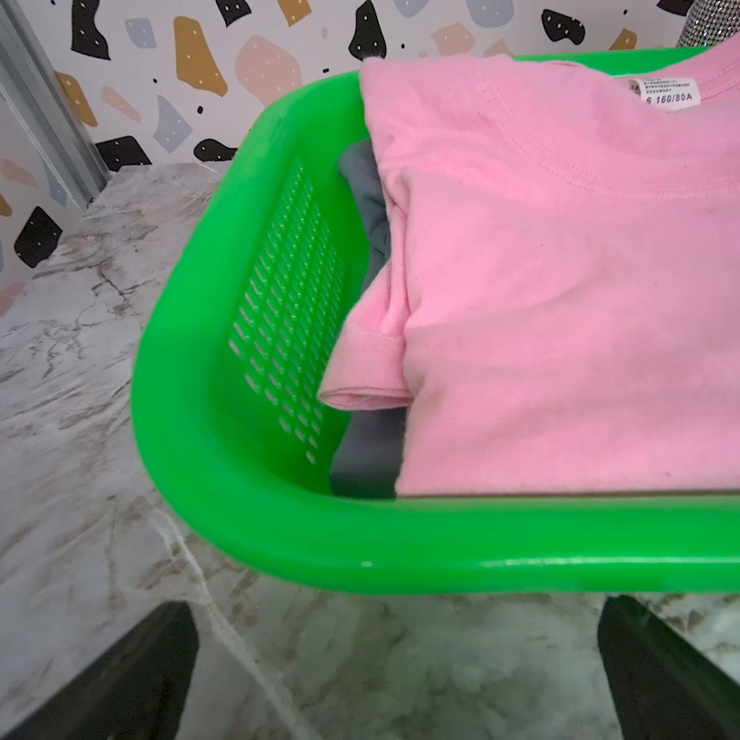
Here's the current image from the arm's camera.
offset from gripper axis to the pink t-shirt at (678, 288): right: 97 mm, up: 50 mm
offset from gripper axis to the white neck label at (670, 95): right: 135 mm, up: 114 mm
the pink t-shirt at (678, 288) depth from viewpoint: 144 mm
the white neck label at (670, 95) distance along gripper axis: 182 mm
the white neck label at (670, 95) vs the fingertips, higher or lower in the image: higher
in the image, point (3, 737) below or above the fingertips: below
